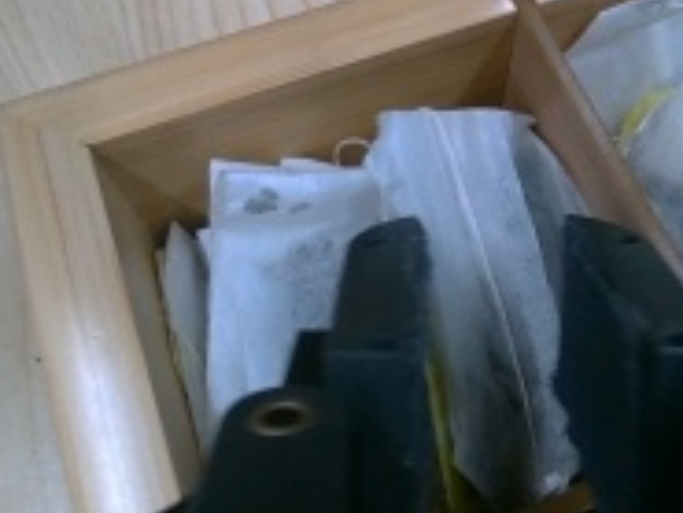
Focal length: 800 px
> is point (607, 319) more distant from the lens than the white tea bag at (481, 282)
no
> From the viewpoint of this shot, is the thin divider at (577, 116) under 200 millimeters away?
yes
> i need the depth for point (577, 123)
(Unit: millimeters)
115
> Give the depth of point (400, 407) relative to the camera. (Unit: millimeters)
72
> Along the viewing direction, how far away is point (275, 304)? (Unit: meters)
0.119
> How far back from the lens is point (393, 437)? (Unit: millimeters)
73
